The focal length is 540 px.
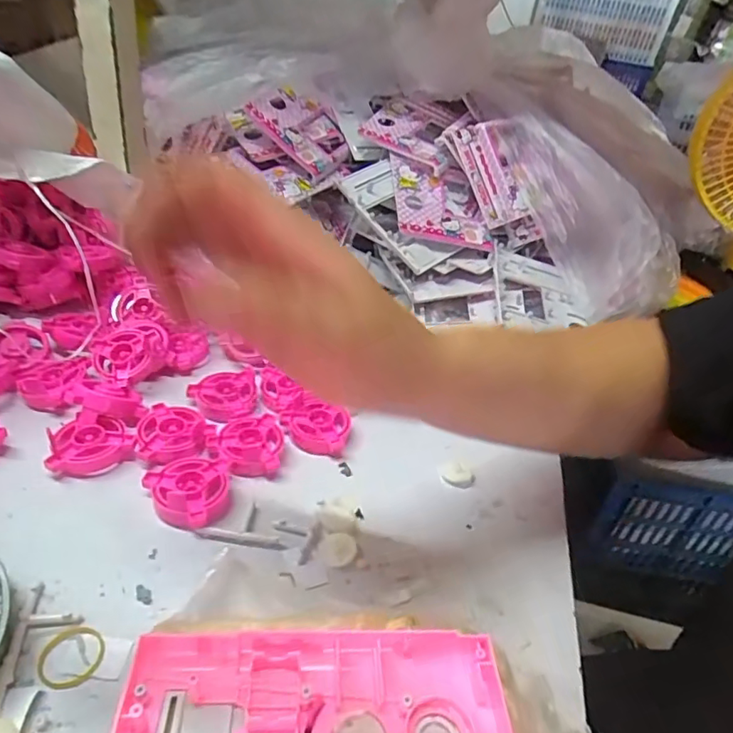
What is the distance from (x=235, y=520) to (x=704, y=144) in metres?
0.62

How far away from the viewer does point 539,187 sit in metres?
0.58

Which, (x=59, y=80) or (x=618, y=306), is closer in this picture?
(x=618, y=306)

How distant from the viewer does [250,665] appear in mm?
244

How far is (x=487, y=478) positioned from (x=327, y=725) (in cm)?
21.4

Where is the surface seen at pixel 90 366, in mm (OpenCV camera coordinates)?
(-225, 0, 438)

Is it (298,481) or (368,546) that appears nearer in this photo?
(368,546)

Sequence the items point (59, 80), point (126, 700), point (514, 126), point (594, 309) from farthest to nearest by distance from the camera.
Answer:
point (59, 80) → point (514, 126) → point (594, 309) → point (126, 700)

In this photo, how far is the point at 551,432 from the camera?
12.08 inches

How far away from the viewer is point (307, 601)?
0.31 m

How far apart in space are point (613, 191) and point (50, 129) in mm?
561

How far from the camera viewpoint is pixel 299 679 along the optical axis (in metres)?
0.24

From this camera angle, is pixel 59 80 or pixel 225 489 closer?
pixel 225 489

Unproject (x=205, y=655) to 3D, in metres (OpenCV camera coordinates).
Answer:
(-0.073, 0.132, 0.244)

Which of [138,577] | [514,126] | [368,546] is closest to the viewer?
[138,577]

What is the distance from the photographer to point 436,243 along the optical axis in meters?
0.57

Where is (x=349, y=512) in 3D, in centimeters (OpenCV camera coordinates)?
(-1.2, 9.8, 36.2)

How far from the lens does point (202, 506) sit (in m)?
0.34

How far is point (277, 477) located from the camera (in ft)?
1.26

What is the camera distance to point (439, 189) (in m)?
0.60

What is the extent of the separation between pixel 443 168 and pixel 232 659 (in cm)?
52.5

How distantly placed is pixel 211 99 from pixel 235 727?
0.58m

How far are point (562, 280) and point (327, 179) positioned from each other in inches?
11.23
